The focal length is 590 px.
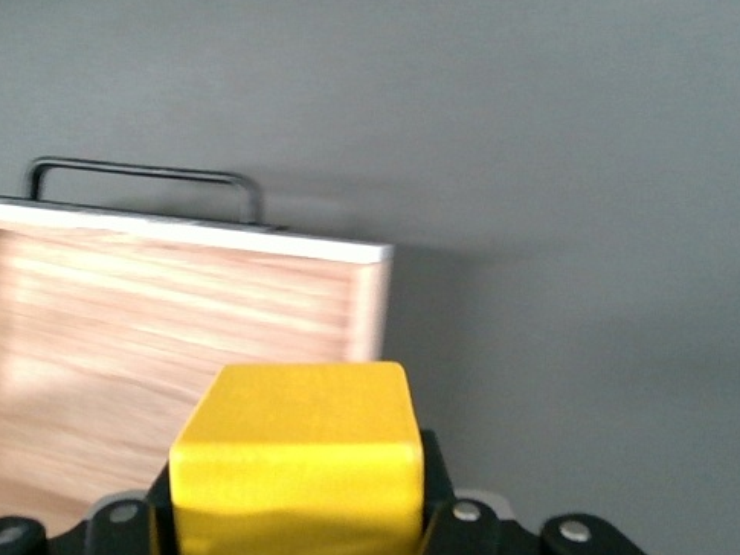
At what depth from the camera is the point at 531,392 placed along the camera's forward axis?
496 millimetres

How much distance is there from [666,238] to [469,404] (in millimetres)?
202

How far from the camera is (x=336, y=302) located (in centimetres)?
40.1

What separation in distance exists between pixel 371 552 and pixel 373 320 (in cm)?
23.4

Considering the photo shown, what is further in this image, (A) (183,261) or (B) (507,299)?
(B) (507,299)

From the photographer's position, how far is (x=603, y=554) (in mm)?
104

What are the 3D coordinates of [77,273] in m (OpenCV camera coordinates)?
(-0.215, -0.003, 0.421)

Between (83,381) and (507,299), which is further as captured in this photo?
(507,299)

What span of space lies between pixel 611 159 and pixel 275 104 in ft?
0.864

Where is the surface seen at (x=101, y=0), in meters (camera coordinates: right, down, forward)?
(-0.225, -0.232, 0.473)

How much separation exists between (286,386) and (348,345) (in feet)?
0.817

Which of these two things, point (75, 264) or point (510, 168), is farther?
point (510, 168)

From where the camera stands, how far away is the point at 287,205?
48.9 centimetres

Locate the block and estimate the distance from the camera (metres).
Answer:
[298, 478], 0.120 metres

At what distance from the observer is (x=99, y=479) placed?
1.421 feet

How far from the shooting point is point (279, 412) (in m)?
0.137

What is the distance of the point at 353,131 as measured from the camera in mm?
469

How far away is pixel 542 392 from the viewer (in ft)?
1.623
